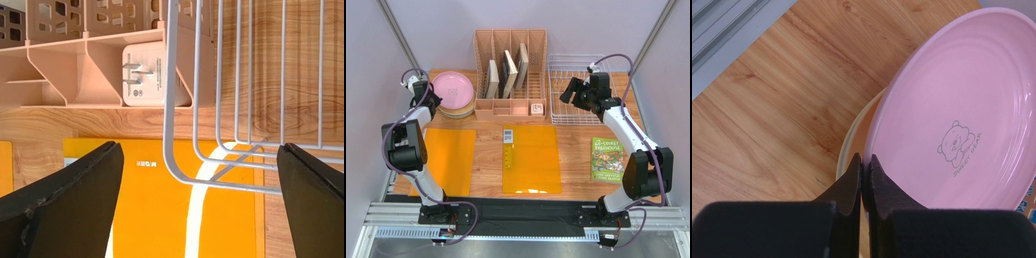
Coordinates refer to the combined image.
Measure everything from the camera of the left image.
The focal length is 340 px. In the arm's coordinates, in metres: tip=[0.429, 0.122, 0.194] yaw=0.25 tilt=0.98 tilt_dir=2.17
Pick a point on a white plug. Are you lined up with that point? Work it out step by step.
White plug: pixel (143, 75)
Spot straight below the gripper: (289, 131)
Offset right in the picture: about -0.113 m
Offset up in the picture: about 0.051 m
Picture right, in the arm's axes = (cos(yaw), sin(yaw)) = (cos(0.25), sin(0.25)) = (0.969, 0.247)
Picture up, in the arm's axes = (-sin(yaw), cos(yaw)) = (-0.247, 0.969)
Move = offset right * picture right + offset up * picture up = -0.113 * (0.969, 0.247) + 0.051 * (-0.247, 0.969) = (-0.122, 0.022) m
New position = tip + move = (0.429, 0.122) + (-0.122, 0.022) = (0.307, 0.144) m
Distance to move = sqrt((-0.122)^2 + 0.022^2) = 0.124 m
Lined up (within 0.02 m)? 0.124 >= 0.02, so no
